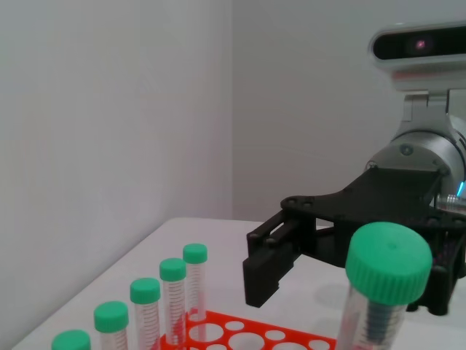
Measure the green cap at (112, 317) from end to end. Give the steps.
True size ≈ 2.0 cm
Edges: (94, 317), (128, 317)
Apparent size = 128 - 94 = 34 px
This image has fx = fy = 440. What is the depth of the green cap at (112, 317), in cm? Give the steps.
Distance = focal length × true size / apparent size = 440 × 2.0 / 34 = 25.9 cm
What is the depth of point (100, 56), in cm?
57.2
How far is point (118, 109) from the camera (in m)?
0.621
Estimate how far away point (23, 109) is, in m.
0.450
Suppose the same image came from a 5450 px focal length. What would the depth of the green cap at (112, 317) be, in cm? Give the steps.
Distance = focal length × true size / apparent size = 5450 × 2.0 / 34 = 320.6 cm
